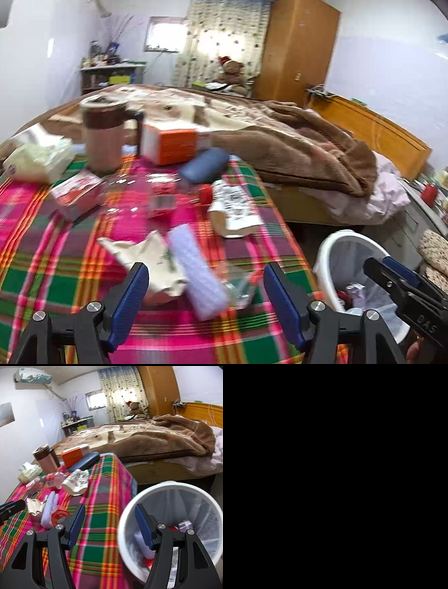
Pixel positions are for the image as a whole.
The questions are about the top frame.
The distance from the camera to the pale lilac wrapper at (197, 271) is 18.2 centimeters.
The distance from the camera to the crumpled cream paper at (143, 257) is 19.2 centimeters.
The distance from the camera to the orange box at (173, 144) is 37.4 centimeters.
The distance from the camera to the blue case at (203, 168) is 37.0 centimeters.
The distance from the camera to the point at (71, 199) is 21.7 centimeters.
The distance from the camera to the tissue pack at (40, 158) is 24.7 centimeters.
